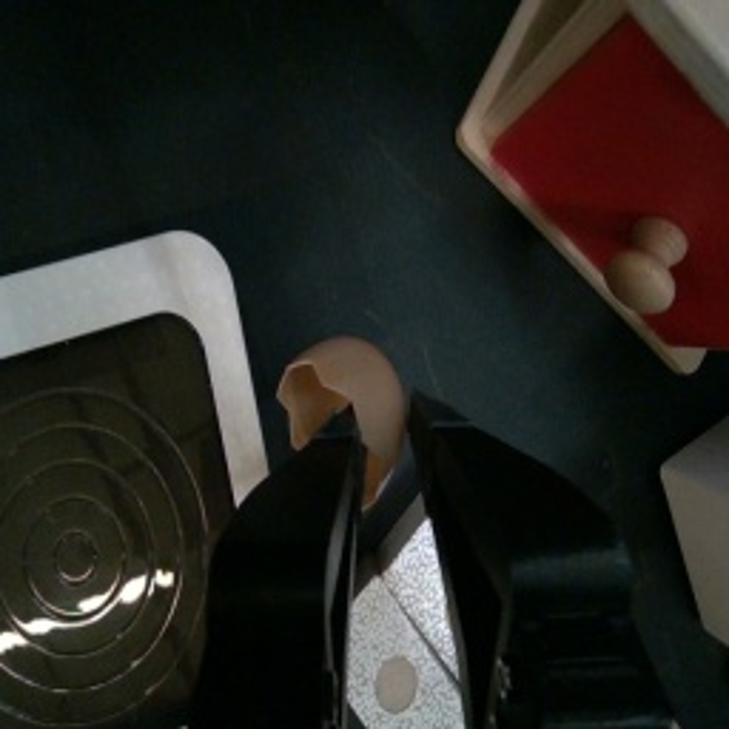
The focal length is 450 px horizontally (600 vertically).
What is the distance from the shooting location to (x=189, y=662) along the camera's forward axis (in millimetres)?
165

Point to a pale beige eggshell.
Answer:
(340,391)

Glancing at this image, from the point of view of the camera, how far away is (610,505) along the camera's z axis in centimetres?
21.2

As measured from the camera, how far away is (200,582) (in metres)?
0.165

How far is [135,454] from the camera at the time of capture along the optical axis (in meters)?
0.159

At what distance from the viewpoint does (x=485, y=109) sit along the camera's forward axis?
0.584 feet

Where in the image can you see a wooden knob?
(642,283)

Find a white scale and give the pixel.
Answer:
(101,471)

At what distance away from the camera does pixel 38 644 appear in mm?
155

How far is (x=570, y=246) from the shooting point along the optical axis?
7.64 inches
